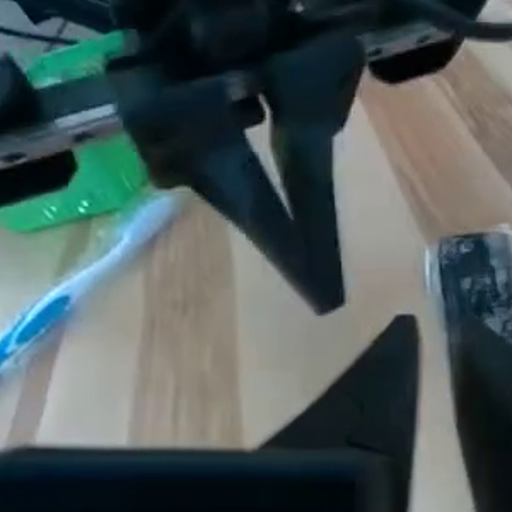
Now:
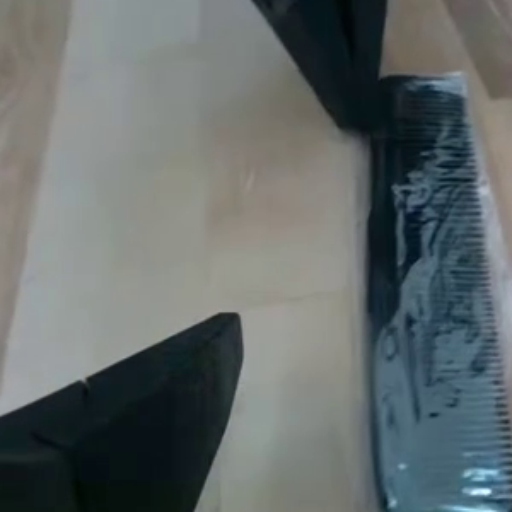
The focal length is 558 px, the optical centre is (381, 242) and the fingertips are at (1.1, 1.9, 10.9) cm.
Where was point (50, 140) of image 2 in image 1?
[239, 345]
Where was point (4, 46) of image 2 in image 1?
[196, 286]
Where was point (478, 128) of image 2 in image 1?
out of view
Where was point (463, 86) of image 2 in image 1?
[510, 232]
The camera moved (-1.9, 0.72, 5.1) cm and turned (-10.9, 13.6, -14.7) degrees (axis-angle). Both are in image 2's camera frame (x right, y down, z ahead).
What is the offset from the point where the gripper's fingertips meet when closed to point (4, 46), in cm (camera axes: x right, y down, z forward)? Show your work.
Match in image 1: (196, 286)
Lens distortion: small
Without the rotation = (196, 286) rotated by (10.9, -13.6, 14.7) degrees = (39, 105)
Disparity in y = 105 − 46 = 59 px
Pixels from centre = 105 − 242 = -137 px
Depth = (focal length × move down − pixels from centre × move ahead) / disparity = (558 × 0.72 − (-137) × 5.1) / 59 = (401.76 − (-698.7)) / 59 = 1100.46 / 59 = 18.7 cm
Right of the camera = (x − centre x) × depth / focal length = (4 − 381) × 18.7 / 558 = -12.6 cm
Down from the camera = (y − centre y) × depth / focal length = (46 − 242) × 18.7 / 558 = -6.6 cm
Offset = (right, down, depth) − fingertips = (-12.6, -6.6, 18.7) − (1.1, 1.9, 10.9) = (-13.7, -8.5, 7.8) cm
Between the fingers? no
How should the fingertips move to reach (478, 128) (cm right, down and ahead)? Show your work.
Match in image 1: out of view, so can't triangulate
Estimated depth ≈ 16.6 cm
Right of the camera = (x − centre x) × depth / focal length = (478 − 381) × 16.6 / 558 = 2.9 cm
Down from the camera = (y − centre y) × depth / focal length = (128 − 242) × 16.6 / 558 = -3.4 cm
Offset = (right, down, depth) − fingertips = (2.9, -3.4, 16.6) − (1.1, 1.9, 10.9) = (1.8, -5.3, 5.7) cm
Between the fingers? no
